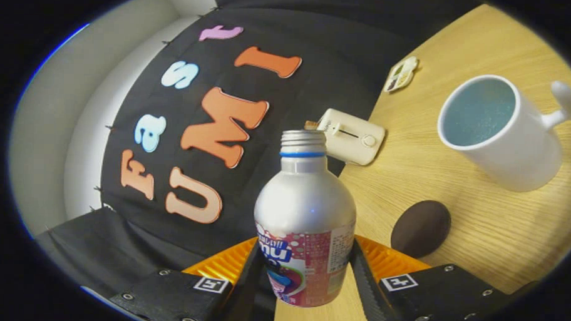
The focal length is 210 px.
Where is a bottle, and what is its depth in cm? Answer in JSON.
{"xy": [305, 227], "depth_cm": 9.9}
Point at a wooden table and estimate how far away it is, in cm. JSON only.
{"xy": [456, 215], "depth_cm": 16.3}
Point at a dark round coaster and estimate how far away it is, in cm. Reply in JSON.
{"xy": [420, 227], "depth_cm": 21.1}
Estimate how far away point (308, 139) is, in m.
0.108
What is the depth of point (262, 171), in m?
0.761
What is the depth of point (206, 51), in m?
0.669
